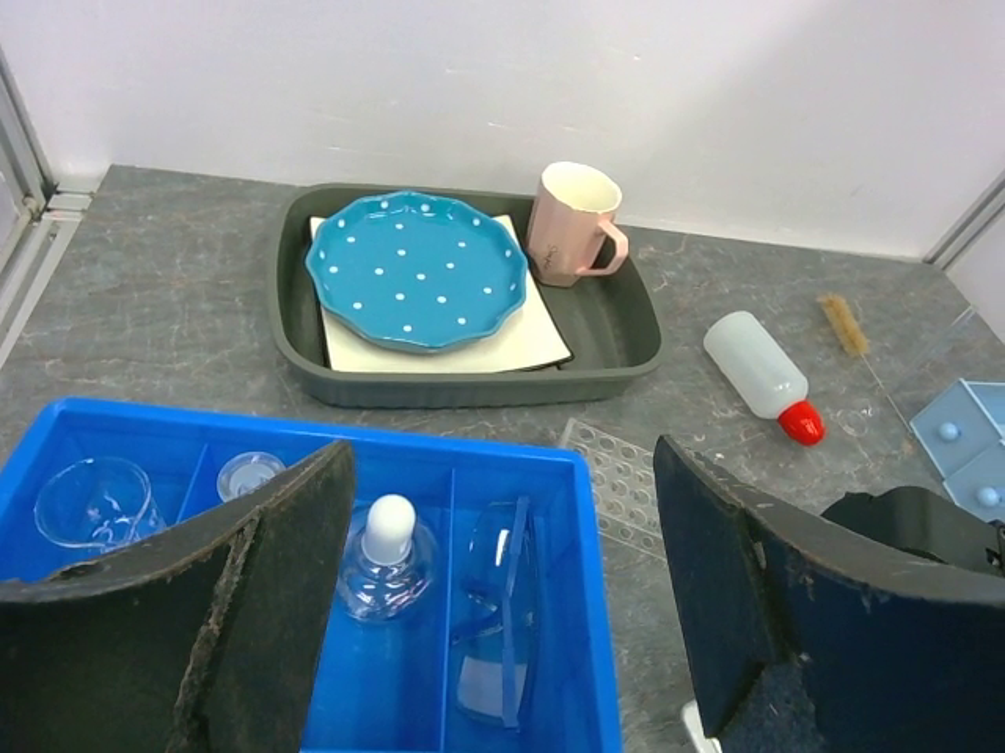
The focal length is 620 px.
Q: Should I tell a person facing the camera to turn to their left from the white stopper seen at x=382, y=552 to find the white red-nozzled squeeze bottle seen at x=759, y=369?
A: yes
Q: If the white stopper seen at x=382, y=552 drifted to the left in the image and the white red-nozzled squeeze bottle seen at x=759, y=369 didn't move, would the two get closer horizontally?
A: no
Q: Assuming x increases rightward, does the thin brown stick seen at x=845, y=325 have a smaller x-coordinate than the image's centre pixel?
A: no
